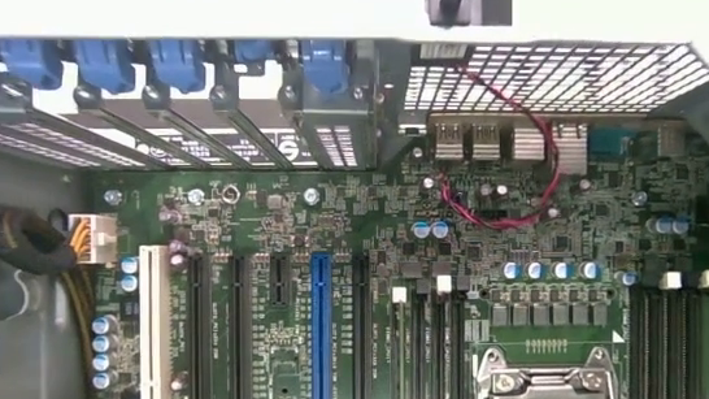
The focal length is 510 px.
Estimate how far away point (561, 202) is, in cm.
27.2
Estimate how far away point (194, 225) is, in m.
0.265
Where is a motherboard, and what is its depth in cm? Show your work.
Pixel: (298, 316)
Endpoints: (100, 353), (702, 330)
Span in the image = √((702 − 100)² + (353 − 330)²) = 602 px
Physical span ≈ 31.6 cm
Distance from the camera = focal length × physical span / span in the image = 510 × 31.6 / 602 = 26.8 cm
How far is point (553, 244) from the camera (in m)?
0.271
